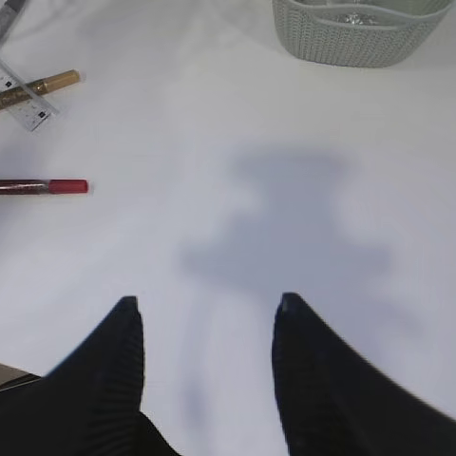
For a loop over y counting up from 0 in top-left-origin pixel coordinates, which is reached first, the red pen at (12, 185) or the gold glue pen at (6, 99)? the gold glue pen
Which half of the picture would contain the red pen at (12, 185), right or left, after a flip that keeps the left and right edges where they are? left
